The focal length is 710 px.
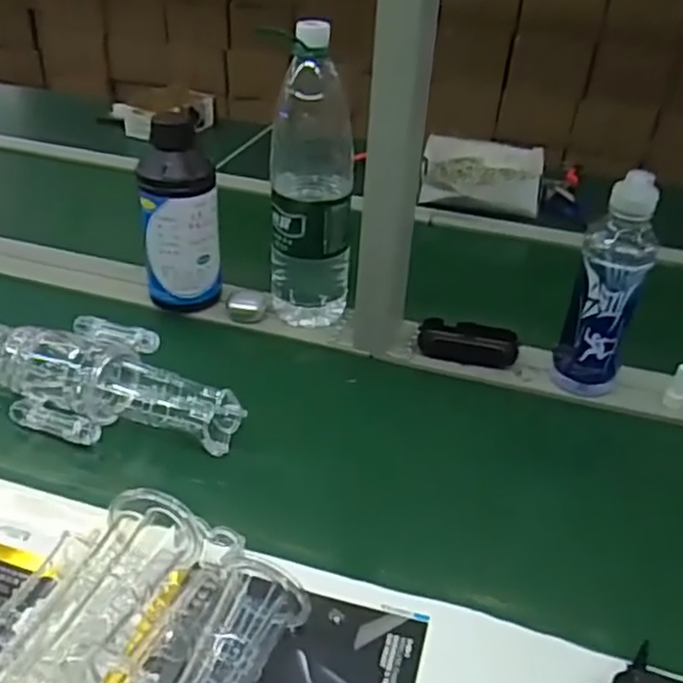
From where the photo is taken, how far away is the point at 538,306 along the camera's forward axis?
3.769ft

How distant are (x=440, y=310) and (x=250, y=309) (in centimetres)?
56.7

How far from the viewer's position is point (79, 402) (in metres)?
0.664

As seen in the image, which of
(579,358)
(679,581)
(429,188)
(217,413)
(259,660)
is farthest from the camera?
(429,188)

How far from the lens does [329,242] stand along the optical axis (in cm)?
77.8

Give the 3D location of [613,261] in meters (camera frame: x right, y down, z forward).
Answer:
(0.277, -0.082, 0.723)

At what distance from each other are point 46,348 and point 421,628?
0.441 meters

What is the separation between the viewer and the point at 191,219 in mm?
789

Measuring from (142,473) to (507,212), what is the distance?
691 mm

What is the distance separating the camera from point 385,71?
64.7 centimetres

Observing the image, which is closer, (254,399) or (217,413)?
(217,413)

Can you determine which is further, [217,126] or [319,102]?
[217,126]

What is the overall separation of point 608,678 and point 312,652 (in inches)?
7.89

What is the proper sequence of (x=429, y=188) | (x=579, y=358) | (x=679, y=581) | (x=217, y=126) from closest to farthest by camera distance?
(x=579, y=358), (x=679, y=581), (x=429, y=188), (x=217, y=126)

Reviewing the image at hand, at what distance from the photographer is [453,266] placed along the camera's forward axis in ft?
4.162

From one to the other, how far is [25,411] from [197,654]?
33.6 centimetres

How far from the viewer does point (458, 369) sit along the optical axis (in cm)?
78.8

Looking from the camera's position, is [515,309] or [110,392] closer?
[110,392]

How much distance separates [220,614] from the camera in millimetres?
464

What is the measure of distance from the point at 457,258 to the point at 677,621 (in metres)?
0.653

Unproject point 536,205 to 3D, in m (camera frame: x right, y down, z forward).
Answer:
(0.313, -0.218, 1.141)

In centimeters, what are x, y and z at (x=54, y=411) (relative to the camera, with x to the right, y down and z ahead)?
(-27.4, 6.7, 67.7)

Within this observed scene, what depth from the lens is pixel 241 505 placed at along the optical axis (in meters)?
0.933
